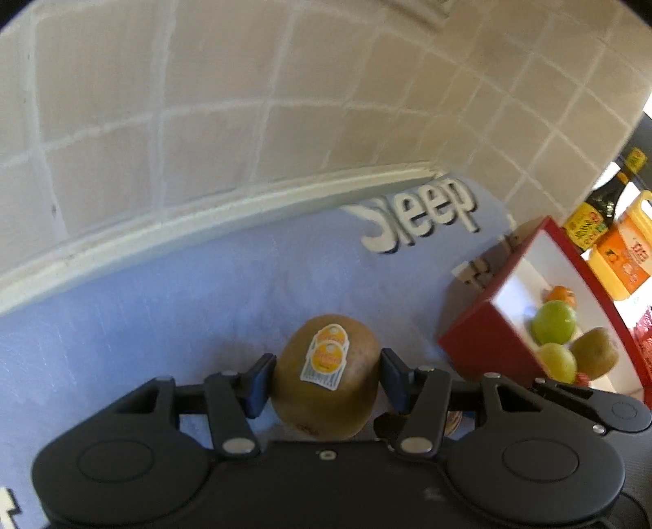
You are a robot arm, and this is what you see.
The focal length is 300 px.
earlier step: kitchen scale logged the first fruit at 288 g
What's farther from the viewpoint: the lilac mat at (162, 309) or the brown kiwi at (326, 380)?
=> lilac mat
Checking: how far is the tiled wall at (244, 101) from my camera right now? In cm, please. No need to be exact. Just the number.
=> 17
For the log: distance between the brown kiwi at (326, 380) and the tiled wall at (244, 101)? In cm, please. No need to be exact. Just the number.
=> 18
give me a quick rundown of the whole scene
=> A black two-finger gripper is around a brown fruit with a sticker, over a bluish-lilac surface. To the right is a red box with a white interior holding several small fruits, with bottles behind it. A beige tiled wall runs along the back.
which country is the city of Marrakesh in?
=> Morocco
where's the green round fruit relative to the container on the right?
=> The green round fruit is inside the red-sided box.
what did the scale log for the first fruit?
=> The scale logged 288 g for the first fruit.
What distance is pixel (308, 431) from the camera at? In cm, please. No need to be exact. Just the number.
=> 12
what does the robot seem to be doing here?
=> Picking up a piece of fruit
